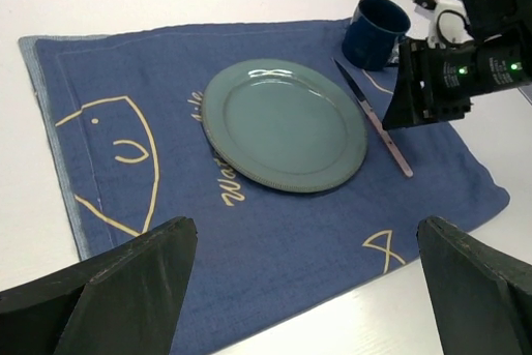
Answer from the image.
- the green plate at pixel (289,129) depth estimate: 0.52 metres
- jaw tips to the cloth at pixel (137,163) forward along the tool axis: 0.20 metres
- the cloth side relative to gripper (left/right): Left
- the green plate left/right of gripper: Left
